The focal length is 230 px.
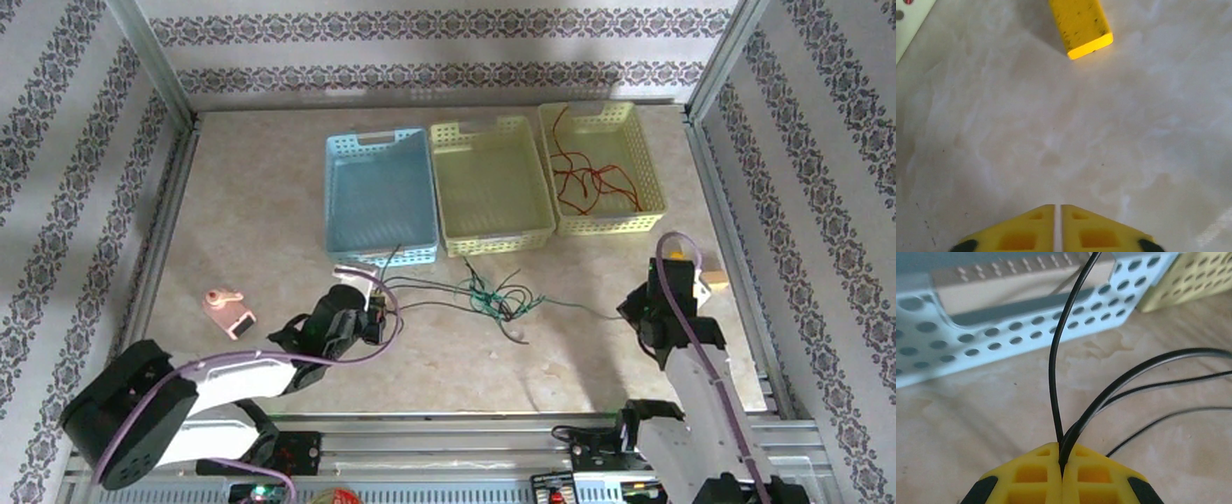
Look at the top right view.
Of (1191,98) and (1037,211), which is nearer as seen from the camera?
(1037,211)

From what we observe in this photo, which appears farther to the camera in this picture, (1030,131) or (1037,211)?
(1030,131)

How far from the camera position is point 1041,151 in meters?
0.160

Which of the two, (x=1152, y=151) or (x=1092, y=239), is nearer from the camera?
(x=1092, y=239)

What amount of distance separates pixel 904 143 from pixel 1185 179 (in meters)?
0.221

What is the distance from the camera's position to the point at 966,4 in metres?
0.186

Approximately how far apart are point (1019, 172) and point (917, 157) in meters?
0.097

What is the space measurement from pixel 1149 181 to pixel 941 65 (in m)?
0.183

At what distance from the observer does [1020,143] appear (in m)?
0.165

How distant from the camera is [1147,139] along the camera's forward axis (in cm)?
14.2

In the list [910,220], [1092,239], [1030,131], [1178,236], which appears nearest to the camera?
[1092,239]

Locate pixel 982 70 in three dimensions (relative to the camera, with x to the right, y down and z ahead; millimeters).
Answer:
(-63, -43, 177)

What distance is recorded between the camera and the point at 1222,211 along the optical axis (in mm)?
128

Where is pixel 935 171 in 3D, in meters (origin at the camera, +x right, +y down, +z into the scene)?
(-0.105, 0.037, 0.183)

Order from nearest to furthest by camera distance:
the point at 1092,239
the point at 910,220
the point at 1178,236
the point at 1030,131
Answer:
the point at 1092,239 < the point at 1178,236 < the point at 1030,131 < the point at 910,220

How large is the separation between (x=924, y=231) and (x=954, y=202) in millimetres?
40

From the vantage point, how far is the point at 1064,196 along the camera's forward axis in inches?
6.03

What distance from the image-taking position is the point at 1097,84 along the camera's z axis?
15.2 centimetres

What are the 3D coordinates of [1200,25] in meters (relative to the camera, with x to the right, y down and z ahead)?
(0.081, -0.060, 0.138)

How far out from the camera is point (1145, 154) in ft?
0.463

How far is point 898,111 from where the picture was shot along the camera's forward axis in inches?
7.83

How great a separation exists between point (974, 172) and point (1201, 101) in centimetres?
16.3

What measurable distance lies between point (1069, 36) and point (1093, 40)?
0.052ft
